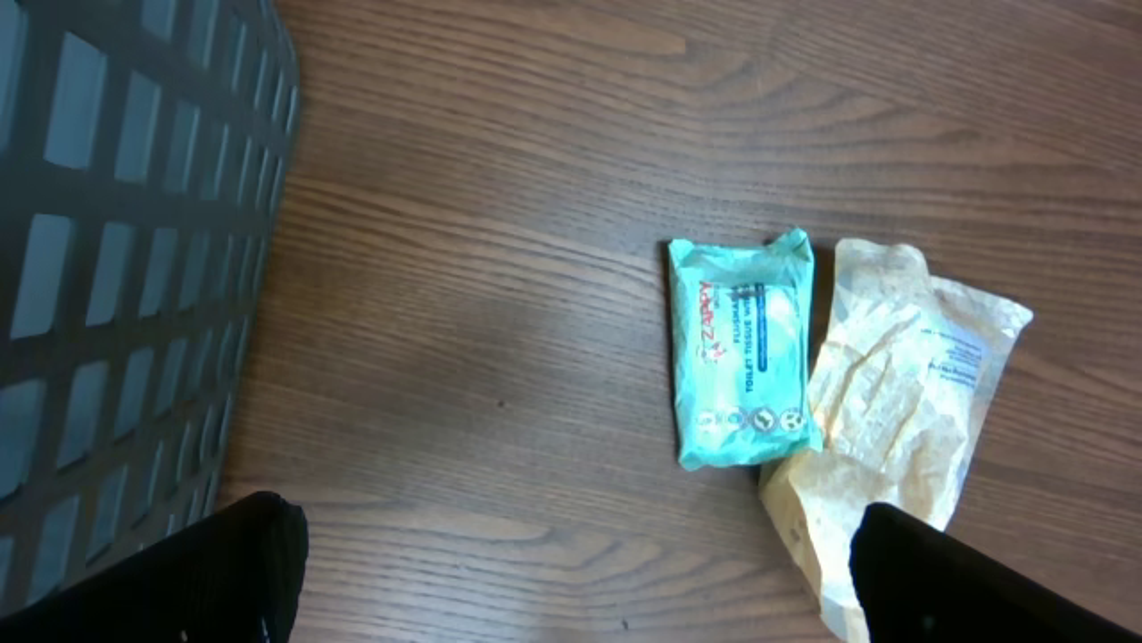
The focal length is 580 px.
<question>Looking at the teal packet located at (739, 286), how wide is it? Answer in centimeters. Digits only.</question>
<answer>7.0</answer>
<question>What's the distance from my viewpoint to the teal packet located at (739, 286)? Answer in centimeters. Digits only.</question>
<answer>30.6</answer>
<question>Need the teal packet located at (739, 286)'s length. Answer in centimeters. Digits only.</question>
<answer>12.0</answer>
